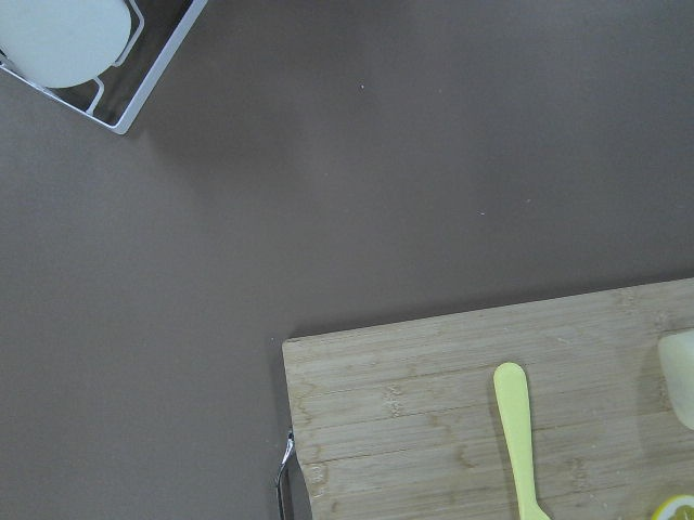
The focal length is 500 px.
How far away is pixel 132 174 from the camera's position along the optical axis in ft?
1.266

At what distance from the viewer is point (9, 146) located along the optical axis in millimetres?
390

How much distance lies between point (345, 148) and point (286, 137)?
46 millimetres

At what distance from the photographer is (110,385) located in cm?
36.6

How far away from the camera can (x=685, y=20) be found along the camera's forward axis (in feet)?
1.302

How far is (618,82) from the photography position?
1.283 feet

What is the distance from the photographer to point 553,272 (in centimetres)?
37.3

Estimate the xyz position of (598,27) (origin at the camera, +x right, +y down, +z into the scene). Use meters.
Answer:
(0.198, -0.186, 0.397)

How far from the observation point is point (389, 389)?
350mm

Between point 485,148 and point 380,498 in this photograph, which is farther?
point 485,148

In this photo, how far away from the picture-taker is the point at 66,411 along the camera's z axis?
0.364 m

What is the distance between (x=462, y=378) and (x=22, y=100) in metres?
0.397

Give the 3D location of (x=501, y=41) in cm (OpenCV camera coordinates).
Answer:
(12.1, -17.4, 39.6)

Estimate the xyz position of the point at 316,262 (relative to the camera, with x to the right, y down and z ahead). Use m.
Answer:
(-0.023, 0.000, 0.376)

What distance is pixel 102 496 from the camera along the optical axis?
35.7cm

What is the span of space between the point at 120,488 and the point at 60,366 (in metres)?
0.098

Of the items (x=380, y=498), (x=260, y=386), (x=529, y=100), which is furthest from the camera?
(x=529, y=100)

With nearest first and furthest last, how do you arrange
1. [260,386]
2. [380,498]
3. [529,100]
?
[380,498], [260,386], [529,100]

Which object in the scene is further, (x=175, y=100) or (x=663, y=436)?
(x=175, y=100)

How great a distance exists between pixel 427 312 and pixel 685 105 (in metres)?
0.258

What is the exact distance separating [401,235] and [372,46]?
15.3 cm

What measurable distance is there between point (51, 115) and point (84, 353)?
7.38 inches
